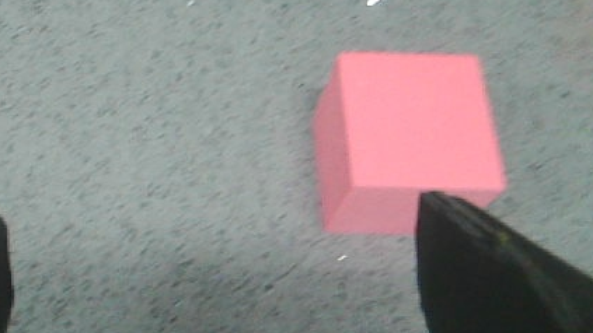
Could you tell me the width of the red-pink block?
The red-pink block: about 8.0 centimeters.
